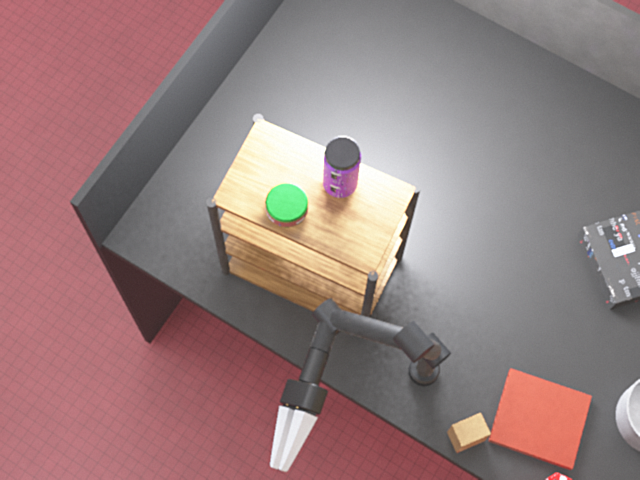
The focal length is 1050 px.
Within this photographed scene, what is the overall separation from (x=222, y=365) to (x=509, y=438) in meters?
1.222

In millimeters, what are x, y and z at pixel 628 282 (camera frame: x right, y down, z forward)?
(716, 99, 2437)

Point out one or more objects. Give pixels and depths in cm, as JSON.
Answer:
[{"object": "can", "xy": [286, 204], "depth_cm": 205.3}]

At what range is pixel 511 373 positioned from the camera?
238.9 centimetres

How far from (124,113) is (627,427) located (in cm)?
206.7

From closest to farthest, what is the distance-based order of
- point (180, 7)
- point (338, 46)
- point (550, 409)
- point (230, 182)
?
1. point (230, 182)
2. point (550, 409)
3. point (338, 46)
4. point (180, 7)

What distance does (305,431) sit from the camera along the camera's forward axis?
6.644 ft

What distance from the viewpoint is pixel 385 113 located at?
2641 millimetres

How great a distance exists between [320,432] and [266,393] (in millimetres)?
208

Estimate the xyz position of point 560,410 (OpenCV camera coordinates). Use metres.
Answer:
(0.541, 0.383, 2.361)

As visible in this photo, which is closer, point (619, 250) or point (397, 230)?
point (397, 230)

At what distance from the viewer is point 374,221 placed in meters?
2.081

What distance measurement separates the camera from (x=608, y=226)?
2.485 metres

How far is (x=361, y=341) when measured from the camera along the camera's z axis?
243.2 cm

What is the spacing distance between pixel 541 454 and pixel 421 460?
93.5 cm

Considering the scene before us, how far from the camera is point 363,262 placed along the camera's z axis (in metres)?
2.050

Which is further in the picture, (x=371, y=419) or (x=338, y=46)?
(x=371, y=419)

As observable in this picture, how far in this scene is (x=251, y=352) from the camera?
131.19 inches
